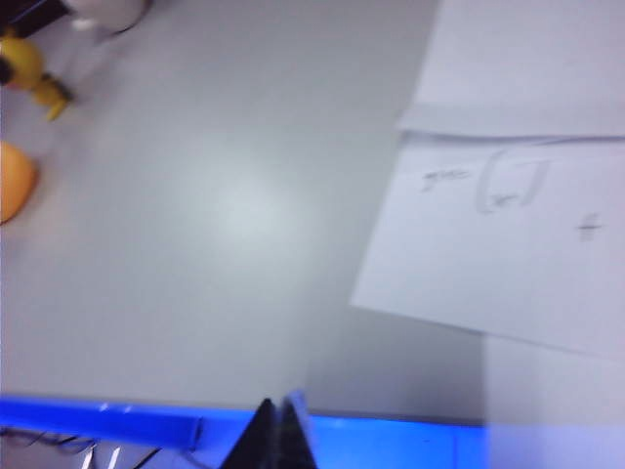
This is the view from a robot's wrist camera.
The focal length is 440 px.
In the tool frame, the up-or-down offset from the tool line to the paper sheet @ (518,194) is 2.0 cm up.
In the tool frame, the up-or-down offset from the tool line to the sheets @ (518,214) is 1.7 cm up.
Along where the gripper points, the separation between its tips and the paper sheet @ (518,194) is 6.1 cm.
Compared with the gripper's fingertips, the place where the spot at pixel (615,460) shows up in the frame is lower.
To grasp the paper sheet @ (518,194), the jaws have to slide right.
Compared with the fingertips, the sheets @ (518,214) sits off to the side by 6.8 cm right.
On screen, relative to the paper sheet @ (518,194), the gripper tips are lower.
